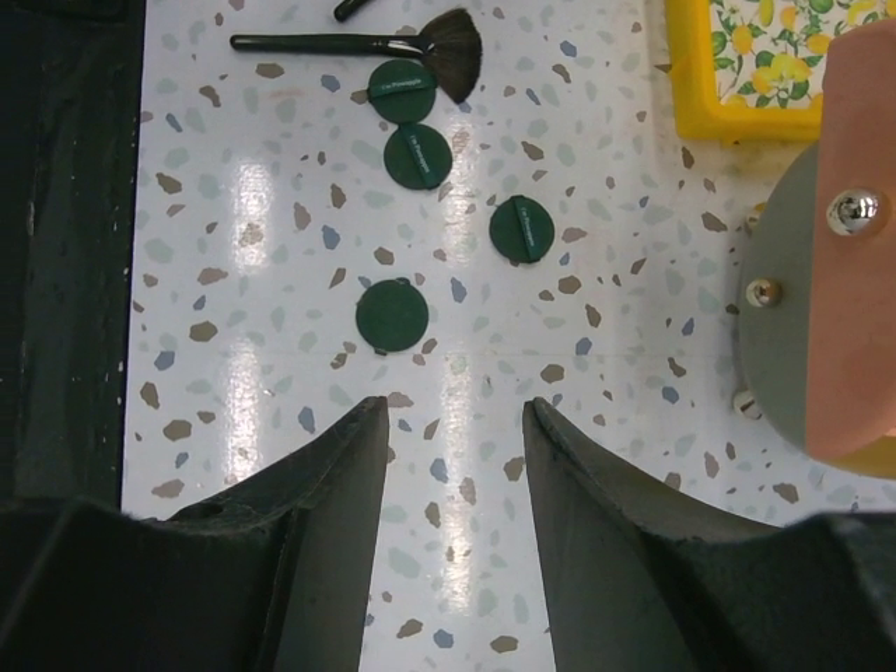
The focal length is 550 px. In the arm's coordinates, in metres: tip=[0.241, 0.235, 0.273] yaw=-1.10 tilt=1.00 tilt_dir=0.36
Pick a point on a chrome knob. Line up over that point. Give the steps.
Chrome knob: pixel (857, 209)
Spot straight below the gripper: (400, 408)
Gap right in the image ≈ 0.184 m
Gap up in the image ≈ 0.085 m
Image right, in the arm's axes = (cos(yaw), sin(yaw)) = (cos(-1.10), sin(-1.10)) = (0.454, -0.891)
Image up, in the arm's axes = (-sin(yaw), cos(yaw)) = (0.891, 0.454)
Move = gap right × image right + gap up × image up = 0.184 × (0.454, -0.891) + 0.085 × (0.891, 0.454) = (0.159, -0.125) m
New position = tip + move = (0.241, 0.235) + (0.159, -0.125) = (0.400, 0.110) m
Length of the move = √(0.159² + (-0.125)²) = 0.202 m
Lined up to begin with (within 0.02 m)? 0.202 ≥ 0.02, so no
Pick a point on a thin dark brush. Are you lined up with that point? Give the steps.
Thin dark brush: pixel (455, 56)
Spot straight below the gripper: (400, 408)
Gap right in the image ≈ 0.039 m
Gap up in the image ≈ 0.270 m
Image right, in the arm's axes = (cos(yaw), sin(yaw)) = (cos(-1.10), sin(-1.10)) = (0.454, -0.891)
Image up, in the arm's axes = (-sin(yaw), cos(yaw)) = (0.891, 0.454)
Move = gap right × image right + gap up × image up = 0.039 × (0.454, -0.891) + 0.270 × (0.891, 0.454) = (0.258, 0.088) m
New position = tip + move = (0.241, 0.235) + (0.258, 0.088) = (0.499, 0.323) m
Length of the move = √(0.258² + 0.088²) = 0.273 m
Lined up (within 0.02 m)? 0.273 ≥ 0.02, so no
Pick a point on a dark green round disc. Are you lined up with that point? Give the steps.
Dark green round disc: pixel (394, 314)
Spot straight below the gripper: (400, 408)
Gap right in the image ≈ -0.006 m
Gap up in the image ≈ 0.068 m
Image right, in the arm's axes = (cos(yaw), sin(yaw)) = (cos(-1.10), sin(-1.10)) = (0.454, -0.891)
Image up, in the arm's axes = (-sin(yaw), cos(yaw)) = (0.891, 0.454)
Move = gap right × image right + gap up × image up = -0.006 × (0.454, -0.891) + 0.068 × (0.891, 0.454) = (0.058, 0.036) m
New position = tip + move = (0.241, 0.235) + (0.058, 0.036) = (0.299, 0.271) m
Length of the move = √(0.058² + 0.036²) = 0.068 m
Lined up (within 0.02 m)? 0.068 ≥ 0.02, so no
